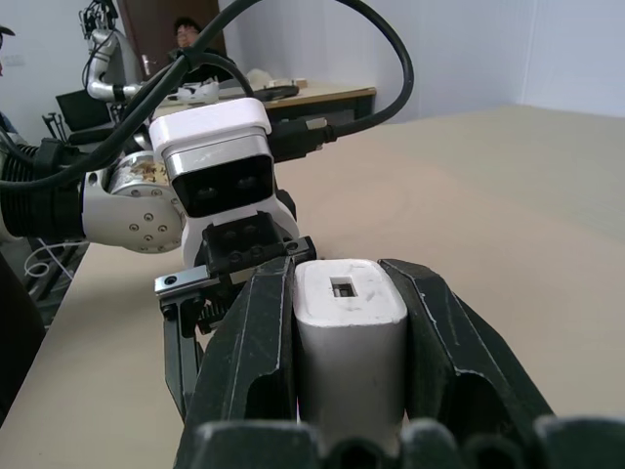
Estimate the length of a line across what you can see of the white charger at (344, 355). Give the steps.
Physical span: about 2.0 cm
Edges: (299, 355), (405, 355)
Span in pixels = 405 - 299 = 106 px
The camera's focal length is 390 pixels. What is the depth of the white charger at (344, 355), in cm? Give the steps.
Depth = focal length * physical span / span in pixels = 390 * 2.0 / 106 = 7.4 cm
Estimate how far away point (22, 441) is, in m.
0.185
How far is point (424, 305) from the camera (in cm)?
7.1
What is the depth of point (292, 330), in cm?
7.3
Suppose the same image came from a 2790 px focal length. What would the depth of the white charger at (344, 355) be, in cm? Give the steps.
Depth = focal length * physical span / span in pixels = 2790 * 2.0 / 106 = 52.6 cm
